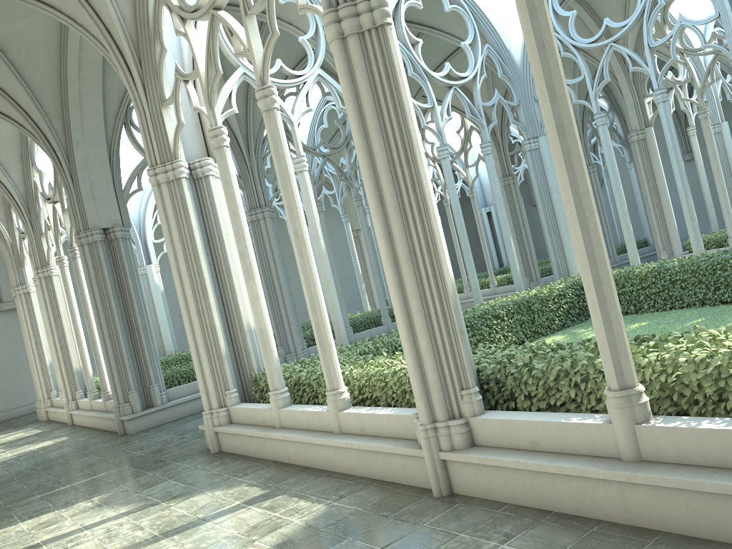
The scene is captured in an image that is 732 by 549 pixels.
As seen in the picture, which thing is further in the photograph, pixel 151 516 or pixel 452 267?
pixel 452 267

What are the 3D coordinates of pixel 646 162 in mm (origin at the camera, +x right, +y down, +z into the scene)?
(7423, -2960, 16771)

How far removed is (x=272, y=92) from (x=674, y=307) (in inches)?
329

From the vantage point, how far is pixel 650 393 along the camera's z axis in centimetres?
440

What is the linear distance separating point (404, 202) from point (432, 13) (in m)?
10.4

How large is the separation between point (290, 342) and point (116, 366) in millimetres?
3909

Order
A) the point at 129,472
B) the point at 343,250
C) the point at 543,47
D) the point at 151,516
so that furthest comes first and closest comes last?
1. the point at 343,250
2. the point at 129,472
3. the point at 151,516
4. the point at 543,47

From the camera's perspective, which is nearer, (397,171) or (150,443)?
(397,171)

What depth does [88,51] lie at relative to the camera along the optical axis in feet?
38.5

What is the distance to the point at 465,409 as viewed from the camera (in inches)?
200

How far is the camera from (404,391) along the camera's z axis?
252 inches

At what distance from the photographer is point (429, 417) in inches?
203

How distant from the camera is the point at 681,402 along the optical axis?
13.3 ft

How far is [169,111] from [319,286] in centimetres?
392

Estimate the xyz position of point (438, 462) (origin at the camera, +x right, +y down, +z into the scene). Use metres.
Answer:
(0.59, 1.52, 5.12)

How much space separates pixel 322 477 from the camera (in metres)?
6.43

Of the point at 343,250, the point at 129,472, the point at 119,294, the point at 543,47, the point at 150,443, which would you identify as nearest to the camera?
the point at 543,47

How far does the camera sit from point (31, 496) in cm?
877

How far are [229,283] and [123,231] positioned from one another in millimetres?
4899

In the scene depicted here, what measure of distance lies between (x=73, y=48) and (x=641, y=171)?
13762 mm

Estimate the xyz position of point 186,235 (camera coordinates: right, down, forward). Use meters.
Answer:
(-2.50, -0.54, 8.82)

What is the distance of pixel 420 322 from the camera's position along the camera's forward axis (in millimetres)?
5138

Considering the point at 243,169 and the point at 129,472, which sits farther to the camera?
the point at 243,169
